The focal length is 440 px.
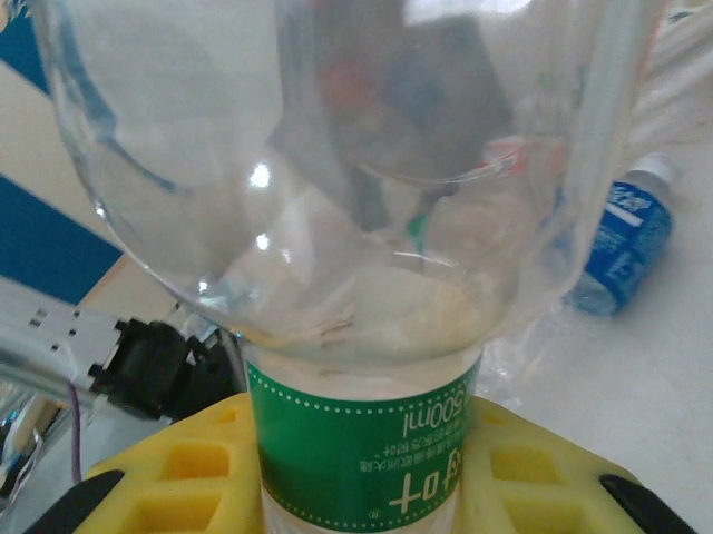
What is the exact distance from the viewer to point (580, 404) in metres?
0.274

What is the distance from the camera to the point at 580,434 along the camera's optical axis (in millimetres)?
265

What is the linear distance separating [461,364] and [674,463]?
24.4 centimetres

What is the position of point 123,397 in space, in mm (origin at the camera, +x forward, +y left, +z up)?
(407, 217, -123)

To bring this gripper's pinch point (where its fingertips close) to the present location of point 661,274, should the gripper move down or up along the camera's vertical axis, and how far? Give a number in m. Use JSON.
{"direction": "up", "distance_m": 0.029}

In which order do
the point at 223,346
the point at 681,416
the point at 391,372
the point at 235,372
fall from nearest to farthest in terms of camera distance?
the point at 391,372 < the point at 681,416 < the point at 235,372 < the point at 223,346

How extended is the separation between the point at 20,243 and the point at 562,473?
0.766 m

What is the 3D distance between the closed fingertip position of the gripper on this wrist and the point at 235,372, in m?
0.466

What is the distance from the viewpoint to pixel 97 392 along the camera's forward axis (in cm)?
40.9

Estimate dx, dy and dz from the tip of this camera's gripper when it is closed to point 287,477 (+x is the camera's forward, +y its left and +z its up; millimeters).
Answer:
(-31, 11, 3)

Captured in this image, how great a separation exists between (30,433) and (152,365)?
1.999ft

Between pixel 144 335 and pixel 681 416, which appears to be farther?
pixel 144 335

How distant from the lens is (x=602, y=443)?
0.837 ft

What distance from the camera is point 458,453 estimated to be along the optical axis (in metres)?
0.068

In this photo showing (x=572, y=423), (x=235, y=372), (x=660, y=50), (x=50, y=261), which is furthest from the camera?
(x=50, y=261)

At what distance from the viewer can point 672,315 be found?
10.65 inches

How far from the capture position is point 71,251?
663 mm

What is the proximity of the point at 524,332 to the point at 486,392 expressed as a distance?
2.10 inches

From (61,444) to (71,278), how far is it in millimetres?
295

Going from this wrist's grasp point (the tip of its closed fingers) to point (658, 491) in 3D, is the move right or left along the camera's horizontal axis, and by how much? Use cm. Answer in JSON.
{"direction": "right", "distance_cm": 15.8}

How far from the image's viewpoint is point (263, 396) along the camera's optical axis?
65 millimetres

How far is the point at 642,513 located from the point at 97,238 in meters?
0.758

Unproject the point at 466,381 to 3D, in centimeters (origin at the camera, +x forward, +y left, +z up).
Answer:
(6.4, -1.6, -1.7)

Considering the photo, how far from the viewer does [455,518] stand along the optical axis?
6.2 cm

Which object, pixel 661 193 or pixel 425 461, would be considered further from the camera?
pixel 661 193

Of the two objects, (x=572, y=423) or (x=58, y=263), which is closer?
(x=572, y=423)

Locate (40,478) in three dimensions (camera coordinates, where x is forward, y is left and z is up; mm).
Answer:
(713, 515, -349)
